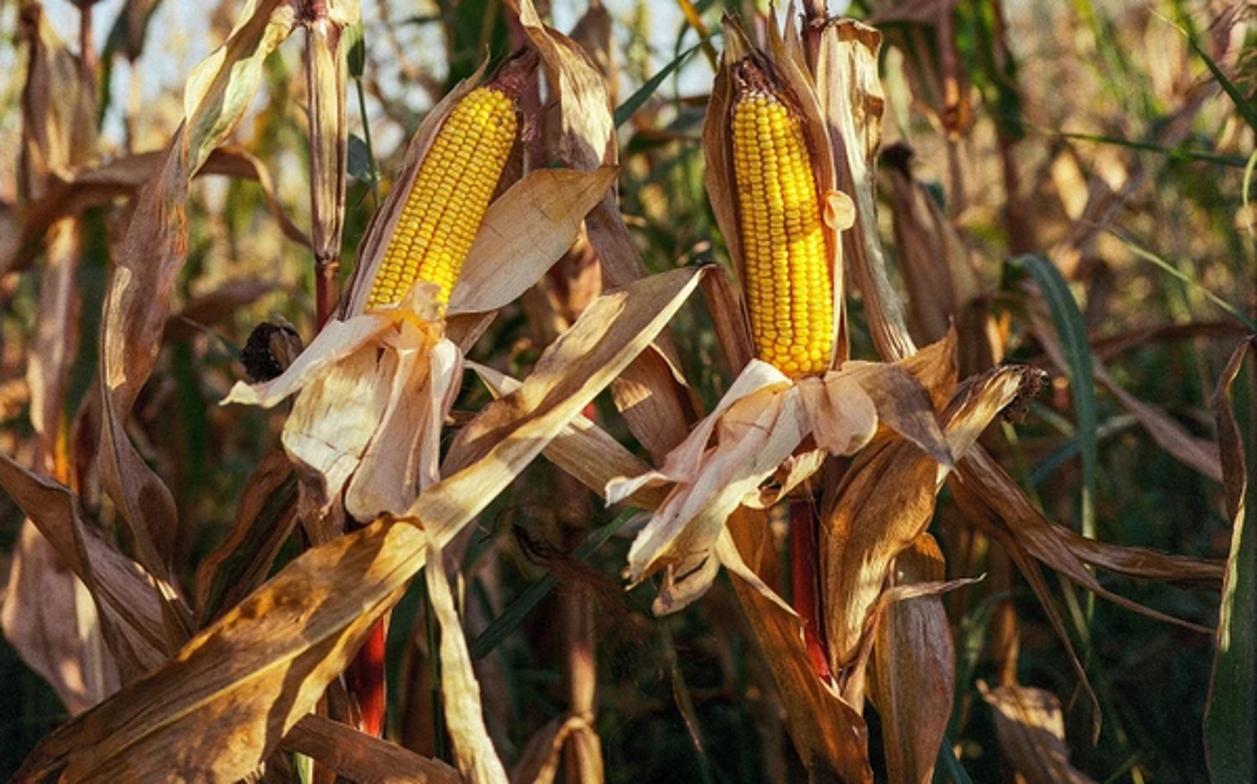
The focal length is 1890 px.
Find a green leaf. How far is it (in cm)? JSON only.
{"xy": [652, 84], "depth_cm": 107.3}
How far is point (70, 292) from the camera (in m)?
1.372
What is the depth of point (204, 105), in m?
1.007
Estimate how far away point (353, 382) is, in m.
0.938
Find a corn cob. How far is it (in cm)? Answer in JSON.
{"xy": [782, 227], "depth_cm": 95.6}
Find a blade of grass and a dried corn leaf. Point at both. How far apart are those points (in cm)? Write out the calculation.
Blade of grass: pixel (539, 592), depth: about 105.2 cm
Dried corn leaf: pixel (857, 170), depth: about 100.4 cm
Gap in the image plane: about 28.5 cm
Depth gap = 105.2 - 100.4 = 4.8 cm
Straight-line distance = sqrt(gap in the image plane^2 + depth gap^2) = sqrt(28.5^2 + 4.8^2) = 28.9 cm
